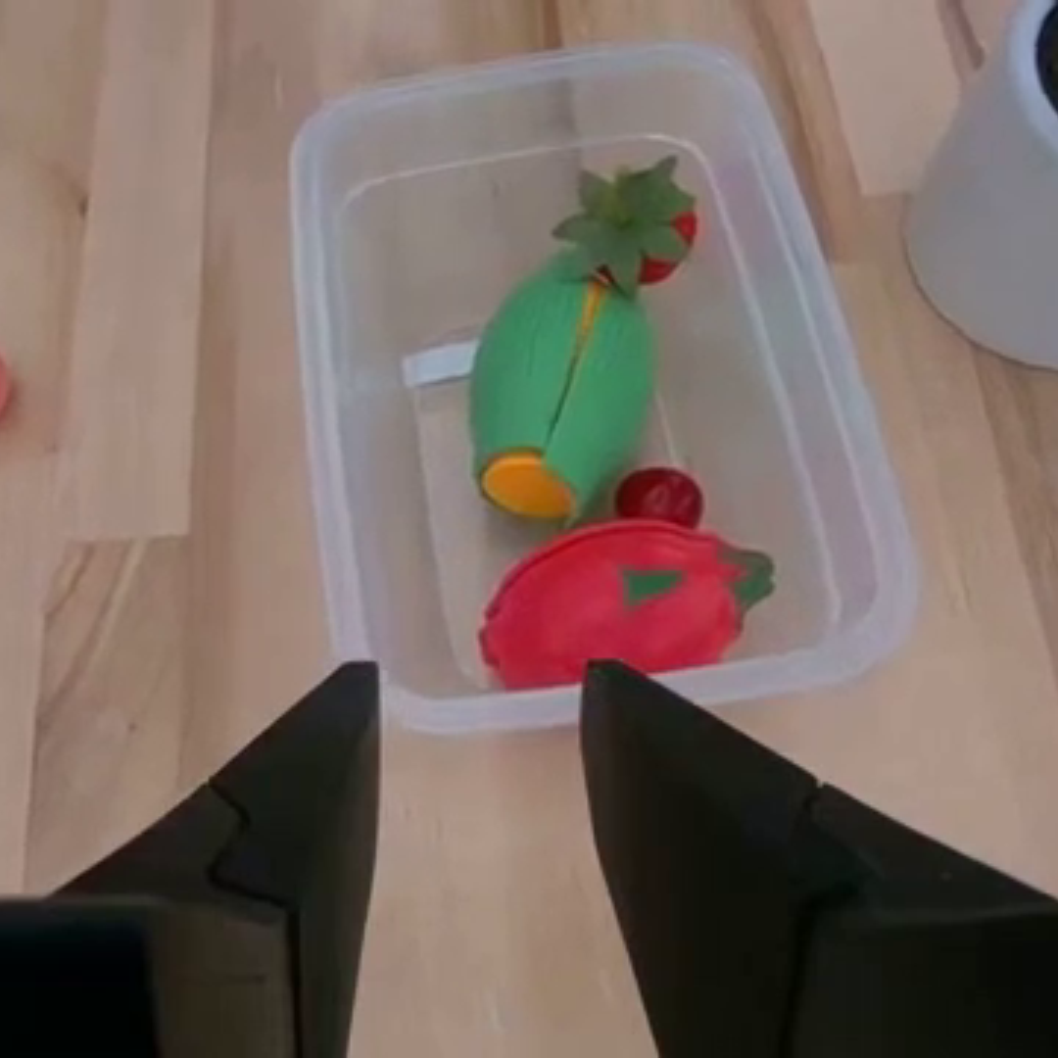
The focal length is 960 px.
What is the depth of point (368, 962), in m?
0.256
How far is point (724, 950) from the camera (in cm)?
7.2
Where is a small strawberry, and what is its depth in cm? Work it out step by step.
Position in the image: (630, 233)
Edge pixels: (567, 240), (694, 218)
Span in pixels = sqrt((694 - 567)**2 + (240 - 218)**2) = 129 px
True span ~ 3.6 cm
Distance = focal length * true span / span in pixels = 960 * 3.6 / 129 = 26.8 cm
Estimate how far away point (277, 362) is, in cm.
32.4
